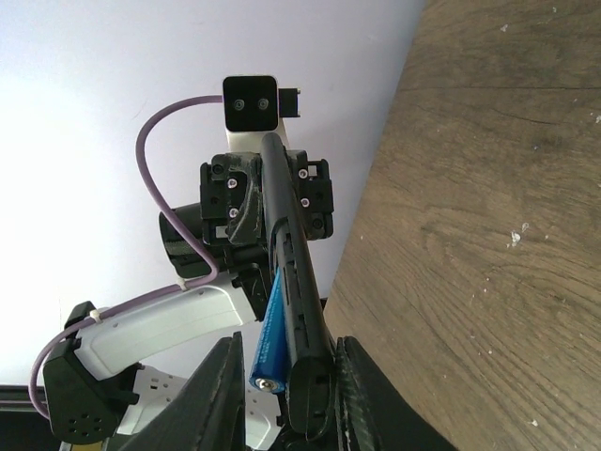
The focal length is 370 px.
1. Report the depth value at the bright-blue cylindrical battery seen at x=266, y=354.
It's about 8.1 cm away.
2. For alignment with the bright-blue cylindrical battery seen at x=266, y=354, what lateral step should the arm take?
Best guess: 0.9 cm to the left.
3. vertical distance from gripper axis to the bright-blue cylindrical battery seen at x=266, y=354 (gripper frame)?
Go 1.1 cm up.
